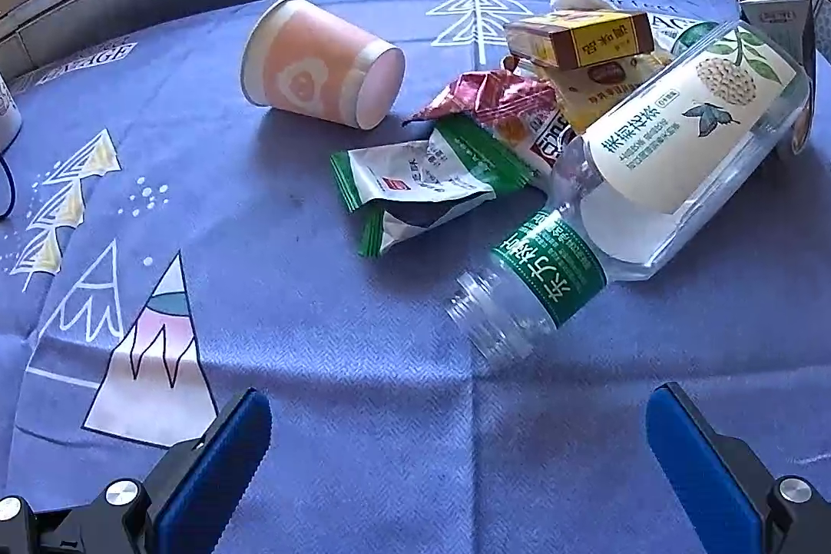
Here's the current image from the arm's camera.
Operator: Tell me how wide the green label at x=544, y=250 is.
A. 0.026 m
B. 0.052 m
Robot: A
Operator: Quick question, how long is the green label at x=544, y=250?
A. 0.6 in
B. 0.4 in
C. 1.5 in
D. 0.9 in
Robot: C
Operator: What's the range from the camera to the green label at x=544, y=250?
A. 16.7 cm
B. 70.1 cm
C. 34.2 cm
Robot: A
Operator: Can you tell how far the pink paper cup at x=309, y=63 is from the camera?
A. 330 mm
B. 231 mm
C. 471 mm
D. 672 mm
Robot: B
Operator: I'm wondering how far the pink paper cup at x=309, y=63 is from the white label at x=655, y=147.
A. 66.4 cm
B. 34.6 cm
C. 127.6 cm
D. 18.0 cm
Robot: D
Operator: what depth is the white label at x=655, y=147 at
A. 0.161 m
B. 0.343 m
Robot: A
